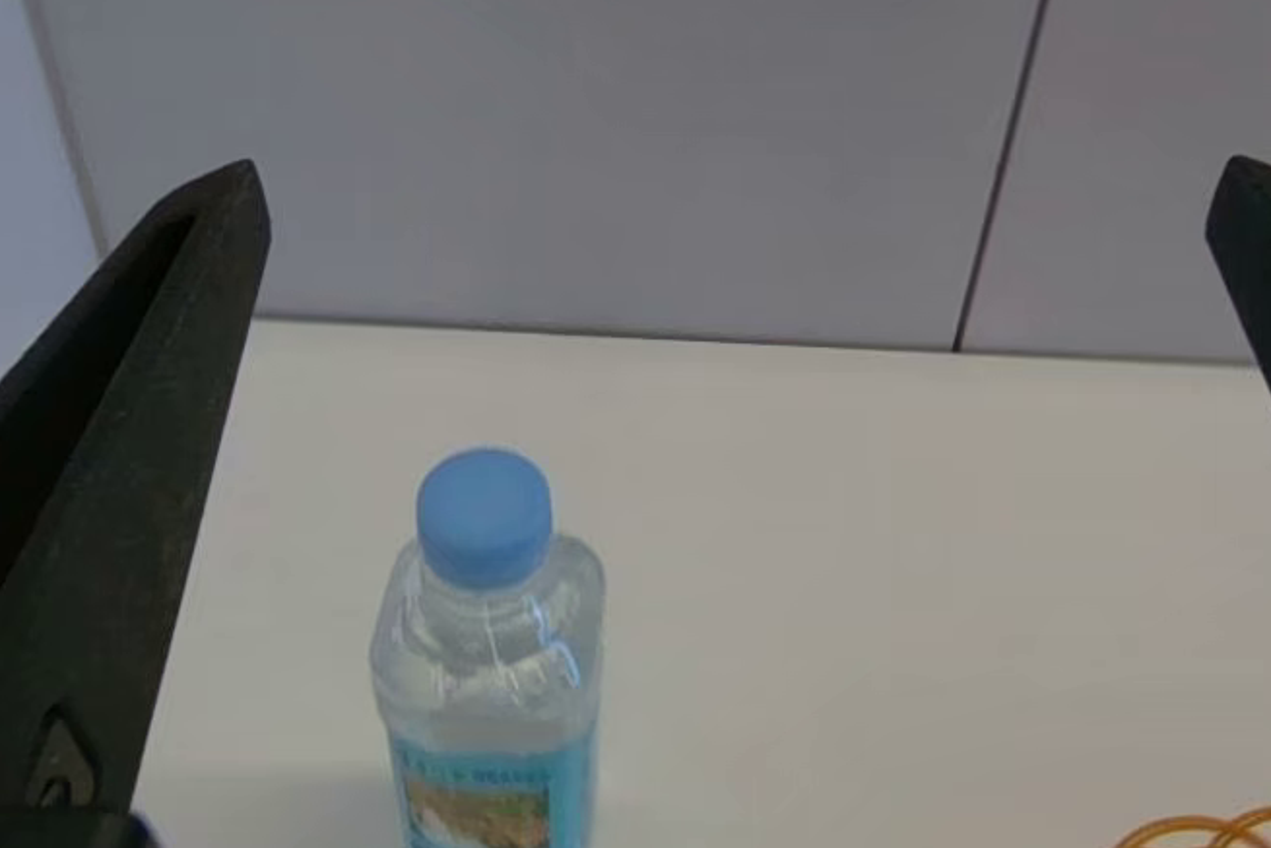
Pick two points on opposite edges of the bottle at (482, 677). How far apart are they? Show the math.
Actual span ≈ 5.9 cm
Edges: (372, 675), (599, 680)
Span in the image = √((599 - 372)² + (680 - 675)²) = 227 px
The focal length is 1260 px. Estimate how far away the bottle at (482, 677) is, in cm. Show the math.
Depth = focal length × actual span / span in the image = 1260 × 5.9 / 227 = 32.7 cm
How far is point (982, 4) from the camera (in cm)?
50.0
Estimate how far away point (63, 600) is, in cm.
7.5
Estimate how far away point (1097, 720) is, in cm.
45.6
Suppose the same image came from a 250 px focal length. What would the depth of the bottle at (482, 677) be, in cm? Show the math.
Depth = focal length × actual span / span in the image = 250 × 5.9 / 227 = 6.5 cm
